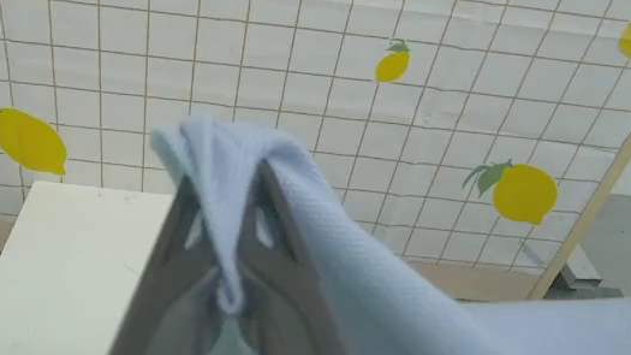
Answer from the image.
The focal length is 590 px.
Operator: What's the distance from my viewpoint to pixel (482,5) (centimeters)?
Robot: Pixel (482,5) has a depth from the camera of 59.2 cm.
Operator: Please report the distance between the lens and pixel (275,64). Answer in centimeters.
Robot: Pixel (275,64) sits 60.6 cm from the camera.
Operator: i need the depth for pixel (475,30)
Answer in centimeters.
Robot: Seen from the camera, pixel (475,30) lies at a depth of 60.8 cm.
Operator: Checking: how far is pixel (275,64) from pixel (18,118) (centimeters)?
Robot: The real-world distance between pixel (275,64) and pixel (18,118) is approximately 29.6 cm.
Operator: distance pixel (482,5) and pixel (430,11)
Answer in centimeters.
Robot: distance from pixel (482,5) to pixel (430,11) is roughly 4.9 cm
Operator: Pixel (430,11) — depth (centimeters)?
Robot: The camera sees pixel (430,11) at a depth of 59.0 cm.
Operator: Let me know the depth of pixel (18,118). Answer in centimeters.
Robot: The depth at pixel (18,118) is 60.9 cm.
